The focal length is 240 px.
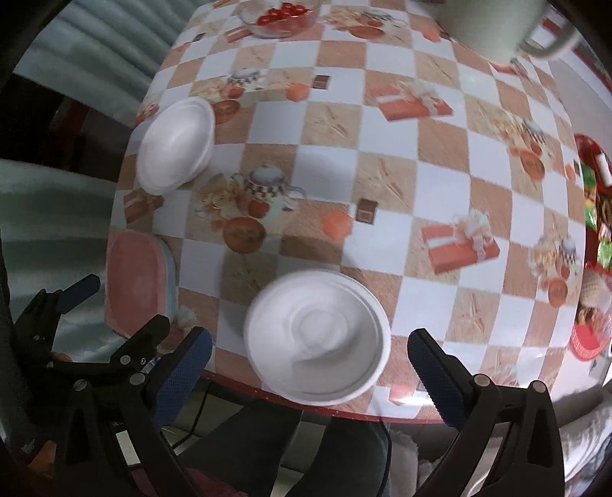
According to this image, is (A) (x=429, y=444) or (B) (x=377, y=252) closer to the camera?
(B) (x=377, y=252)

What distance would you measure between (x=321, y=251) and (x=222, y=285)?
117mm

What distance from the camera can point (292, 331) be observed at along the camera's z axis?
0.781ft

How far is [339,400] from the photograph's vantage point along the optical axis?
0.187m

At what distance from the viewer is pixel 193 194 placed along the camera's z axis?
258mm

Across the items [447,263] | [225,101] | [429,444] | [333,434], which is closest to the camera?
[447,263]

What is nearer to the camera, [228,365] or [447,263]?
[447,263]

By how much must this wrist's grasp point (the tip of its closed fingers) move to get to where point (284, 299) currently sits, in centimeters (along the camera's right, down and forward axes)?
(-2.2, 0.1, 9.4)

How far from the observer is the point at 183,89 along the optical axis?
0.260 m

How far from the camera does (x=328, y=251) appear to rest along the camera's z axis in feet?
0.758

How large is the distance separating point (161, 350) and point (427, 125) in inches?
17.49

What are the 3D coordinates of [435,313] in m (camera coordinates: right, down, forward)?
(0.132, 0.054, 0.213)

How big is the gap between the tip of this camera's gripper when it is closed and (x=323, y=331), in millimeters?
110

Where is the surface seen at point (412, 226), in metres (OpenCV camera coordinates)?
(0.103, -0.033, 0.215)

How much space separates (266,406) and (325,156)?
1.375 ft

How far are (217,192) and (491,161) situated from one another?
321 millimetres

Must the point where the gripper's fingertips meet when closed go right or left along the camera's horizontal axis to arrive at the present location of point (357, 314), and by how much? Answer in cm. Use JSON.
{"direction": "right", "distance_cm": 4.7}

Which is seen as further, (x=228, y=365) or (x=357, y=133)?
(x=228, y=365)

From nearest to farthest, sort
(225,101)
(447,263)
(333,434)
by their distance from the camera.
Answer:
(447,263) → (225,101) → (333,434)

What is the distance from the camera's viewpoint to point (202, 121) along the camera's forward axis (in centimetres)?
25.3

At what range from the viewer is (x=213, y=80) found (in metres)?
0.250

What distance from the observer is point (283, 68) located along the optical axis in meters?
0.231

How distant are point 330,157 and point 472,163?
16.0 cm

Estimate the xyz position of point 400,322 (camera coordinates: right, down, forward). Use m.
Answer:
(0.094, 0.062, 0.221)

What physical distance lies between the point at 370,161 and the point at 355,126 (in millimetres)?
44

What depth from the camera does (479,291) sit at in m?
0.202

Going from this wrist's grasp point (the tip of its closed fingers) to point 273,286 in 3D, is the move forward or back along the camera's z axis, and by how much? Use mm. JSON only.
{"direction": "forward", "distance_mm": 64}
